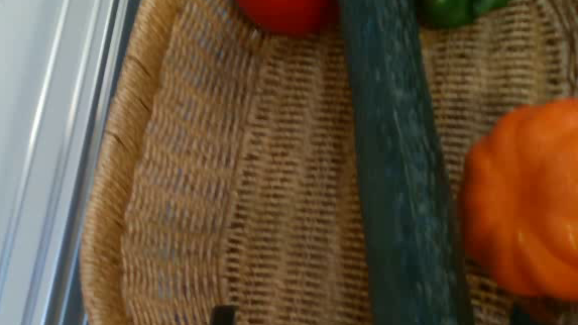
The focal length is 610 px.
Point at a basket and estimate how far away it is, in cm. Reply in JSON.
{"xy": [225, 201], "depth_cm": 35.2}
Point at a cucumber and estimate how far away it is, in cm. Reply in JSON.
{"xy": [424, 323], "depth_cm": 23.0}
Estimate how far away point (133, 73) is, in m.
0.323
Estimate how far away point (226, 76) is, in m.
0.368
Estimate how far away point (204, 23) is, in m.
0.359
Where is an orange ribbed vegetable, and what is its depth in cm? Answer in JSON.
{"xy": [518, 197], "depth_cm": 24.6}
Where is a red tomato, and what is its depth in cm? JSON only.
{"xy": [285, 4], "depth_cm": 32.3}
